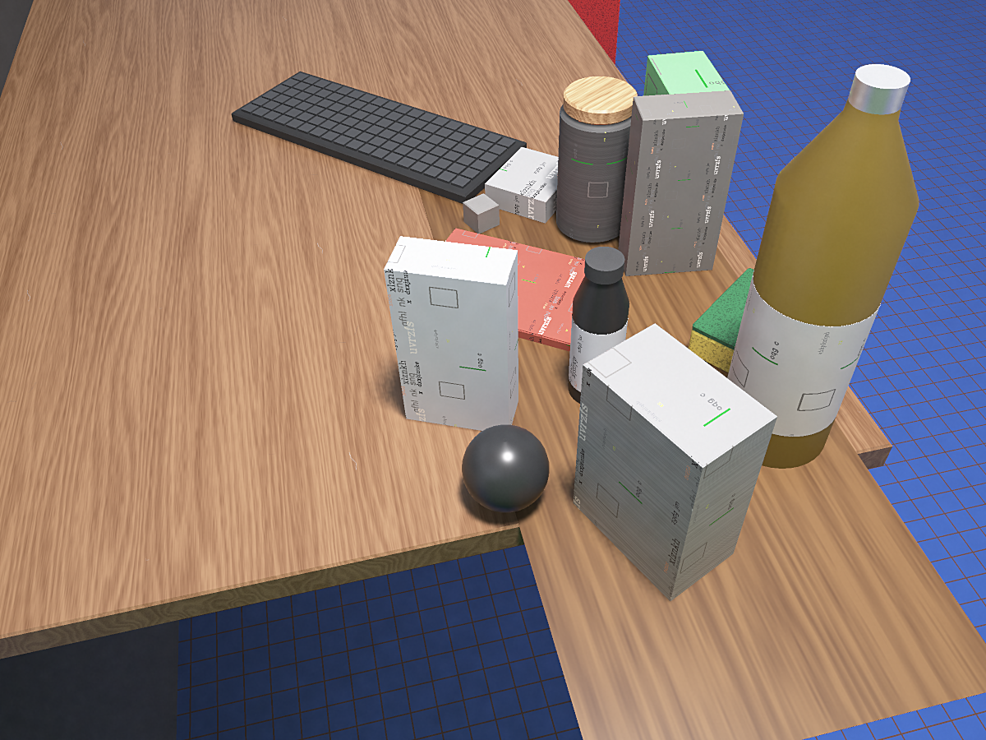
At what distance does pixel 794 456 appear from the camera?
2.219 feet

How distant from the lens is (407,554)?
648 mm

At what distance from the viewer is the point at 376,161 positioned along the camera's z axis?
99.3 cm

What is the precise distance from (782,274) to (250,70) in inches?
35.05

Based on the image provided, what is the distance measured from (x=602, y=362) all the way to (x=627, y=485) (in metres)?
0.089

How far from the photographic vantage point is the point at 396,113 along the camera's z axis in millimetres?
1063

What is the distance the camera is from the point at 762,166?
8.293 ft

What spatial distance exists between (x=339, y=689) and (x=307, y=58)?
39.78 inches

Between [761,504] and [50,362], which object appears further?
[50,362]

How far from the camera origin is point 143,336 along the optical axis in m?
0.815

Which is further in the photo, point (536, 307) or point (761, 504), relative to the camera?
point (536, 307)

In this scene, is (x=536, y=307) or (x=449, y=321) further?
(x=536, y=307)

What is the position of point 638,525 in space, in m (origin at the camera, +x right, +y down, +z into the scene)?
(0.101, 0.108, 0.595)

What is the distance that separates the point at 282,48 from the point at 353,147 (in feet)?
1.097

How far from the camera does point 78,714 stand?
1031 millimetres

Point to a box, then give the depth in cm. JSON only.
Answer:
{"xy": [667, 457], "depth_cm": 52.3}

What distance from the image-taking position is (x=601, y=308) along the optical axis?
2.168ft

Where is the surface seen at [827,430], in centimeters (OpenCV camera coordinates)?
(26.2, 4.7, 67.1)
